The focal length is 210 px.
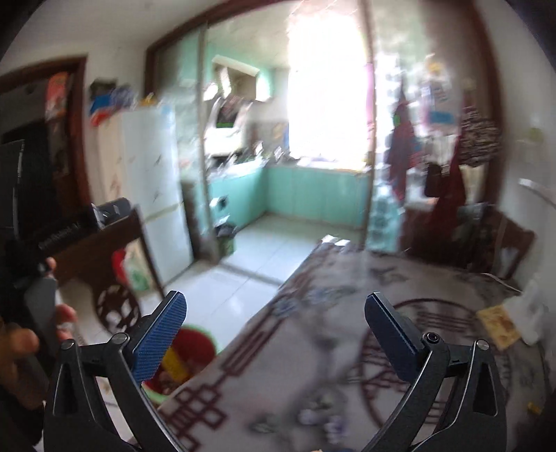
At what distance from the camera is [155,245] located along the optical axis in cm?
153.1

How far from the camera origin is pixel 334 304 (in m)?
0.488

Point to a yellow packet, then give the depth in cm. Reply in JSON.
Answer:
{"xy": [174, 363], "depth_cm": 44.7}

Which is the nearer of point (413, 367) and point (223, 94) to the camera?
point (413, 367)

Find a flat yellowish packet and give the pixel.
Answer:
(499, 323)

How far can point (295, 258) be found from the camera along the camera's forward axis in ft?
6.850

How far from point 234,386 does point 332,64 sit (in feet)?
11.437

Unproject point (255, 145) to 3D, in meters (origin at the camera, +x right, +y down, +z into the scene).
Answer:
(-0.268, -1.208, 2.961)

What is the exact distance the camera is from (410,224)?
41.04 inches

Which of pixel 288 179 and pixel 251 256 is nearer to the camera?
pixel 251 256

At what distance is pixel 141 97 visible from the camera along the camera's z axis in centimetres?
157.0

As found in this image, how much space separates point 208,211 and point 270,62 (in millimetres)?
2467

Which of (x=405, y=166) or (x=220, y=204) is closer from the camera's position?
(x=405, y=166)

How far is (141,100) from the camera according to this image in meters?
1.226

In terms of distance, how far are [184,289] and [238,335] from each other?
1.427 m

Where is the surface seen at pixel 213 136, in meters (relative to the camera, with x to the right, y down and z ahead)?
(-0.785, -1.190, 2.520)

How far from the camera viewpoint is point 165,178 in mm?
1508

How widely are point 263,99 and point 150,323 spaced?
135.05 inches

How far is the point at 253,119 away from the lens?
328.3cm
